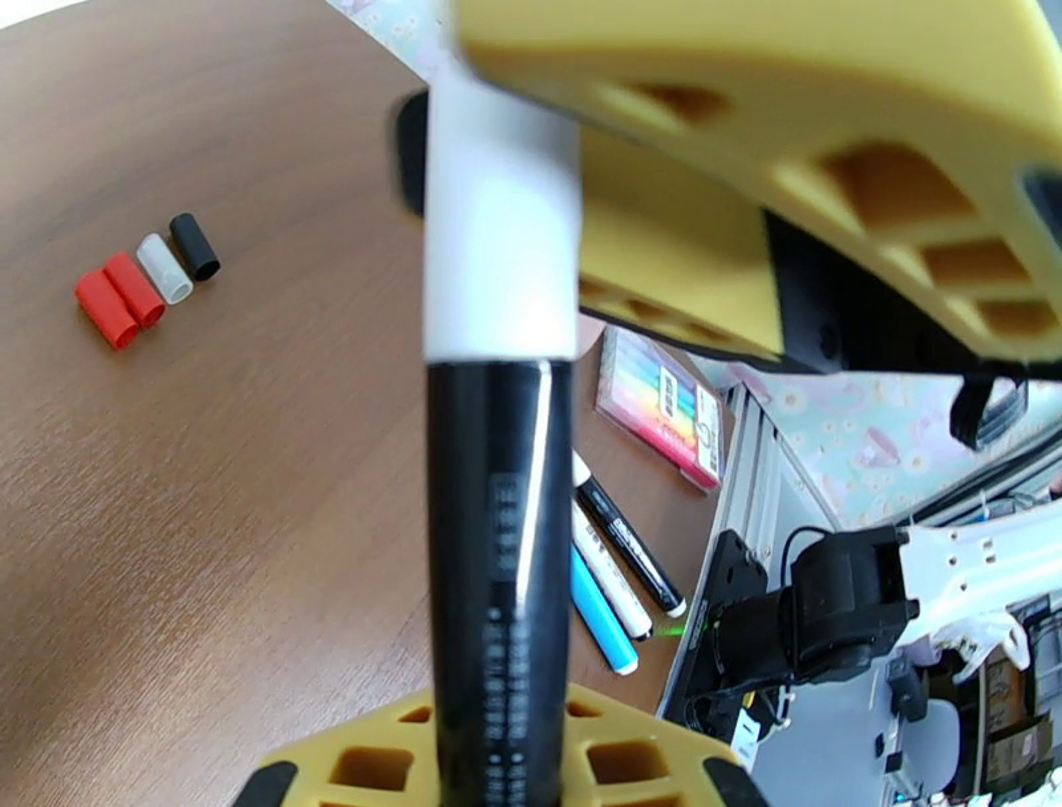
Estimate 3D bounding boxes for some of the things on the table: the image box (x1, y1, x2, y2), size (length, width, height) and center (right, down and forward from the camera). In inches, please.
red marker cap: [74, 269, 138, 350]; [1.6, 0.6, 0.6]; [-7.3, -1.6, 7.4] in
red marker cap: [104, 252, 166, 328]; [1.6, 0.6, 0.7]; [-7.1, -2.0, 7.9] in

